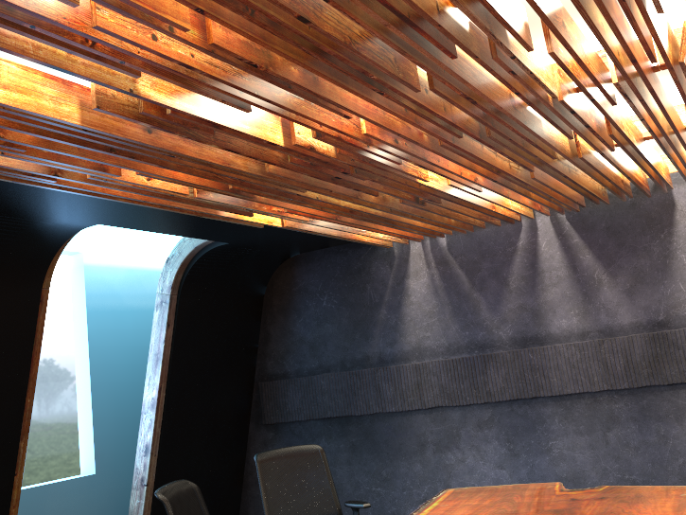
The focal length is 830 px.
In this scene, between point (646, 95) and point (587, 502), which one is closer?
point (646, 95)

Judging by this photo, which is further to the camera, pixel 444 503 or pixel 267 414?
pixel 267 414

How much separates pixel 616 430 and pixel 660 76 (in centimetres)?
320

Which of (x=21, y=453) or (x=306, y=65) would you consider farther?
(x=21, y=453)

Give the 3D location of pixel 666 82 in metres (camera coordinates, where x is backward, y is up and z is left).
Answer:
(-6.46, 1.35, -2.49)

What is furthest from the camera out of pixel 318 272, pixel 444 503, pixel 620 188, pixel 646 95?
pixel 318 272

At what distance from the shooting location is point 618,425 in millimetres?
7703

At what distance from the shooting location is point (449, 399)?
8388 mm

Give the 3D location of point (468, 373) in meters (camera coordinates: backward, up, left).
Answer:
(-8.32, -1.11, -1.21)

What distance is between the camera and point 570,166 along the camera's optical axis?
6.41 meters

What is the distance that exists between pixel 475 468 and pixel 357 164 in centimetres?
422

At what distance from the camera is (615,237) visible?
779 cm

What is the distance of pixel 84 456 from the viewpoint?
27.8ft

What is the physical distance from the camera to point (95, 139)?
155 inches

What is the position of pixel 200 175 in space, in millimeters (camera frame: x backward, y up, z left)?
(-4806, 477, 837)

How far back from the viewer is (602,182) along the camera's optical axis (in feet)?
22.0

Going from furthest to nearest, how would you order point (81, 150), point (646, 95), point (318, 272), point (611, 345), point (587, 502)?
point (318, 272) > point (611, 345) > point (587, 502) > point (646, 95) > point (81, 150)

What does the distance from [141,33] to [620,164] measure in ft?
14.2

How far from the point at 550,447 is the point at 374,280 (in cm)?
232

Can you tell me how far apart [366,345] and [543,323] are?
1848mm

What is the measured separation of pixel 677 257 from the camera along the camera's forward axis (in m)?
7.54

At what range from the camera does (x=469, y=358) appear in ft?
27.3

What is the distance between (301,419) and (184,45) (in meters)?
6.49
